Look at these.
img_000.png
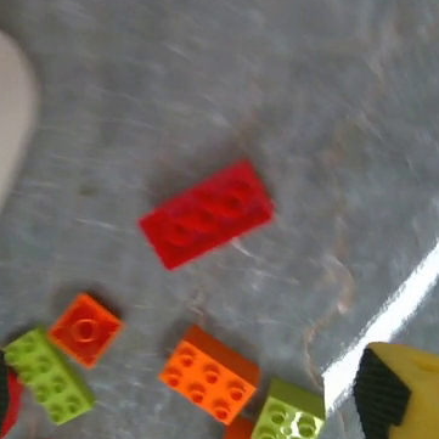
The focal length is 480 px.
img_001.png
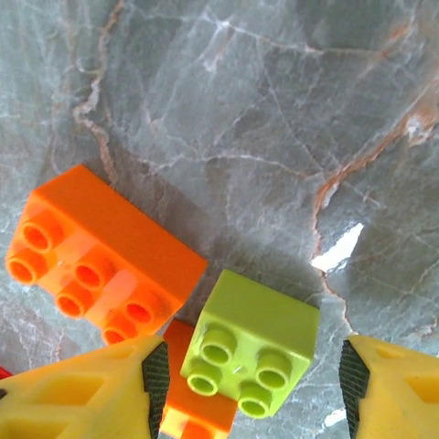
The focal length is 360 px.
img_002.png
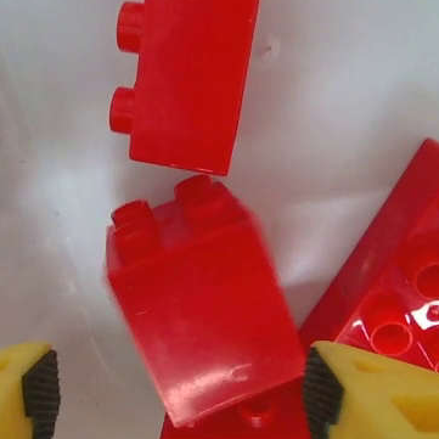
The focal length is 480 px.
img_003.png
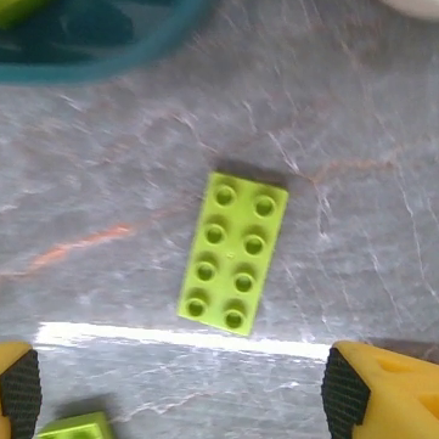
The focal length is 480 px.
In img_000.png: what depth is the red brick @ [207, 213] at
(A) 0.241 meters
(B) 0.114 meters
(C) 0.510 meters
(A)

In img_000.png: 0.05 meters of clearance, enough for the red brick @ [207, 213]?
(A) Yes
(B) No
(A)

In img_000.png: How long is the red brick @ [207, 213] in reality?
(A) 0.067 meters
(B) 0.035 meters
(A)

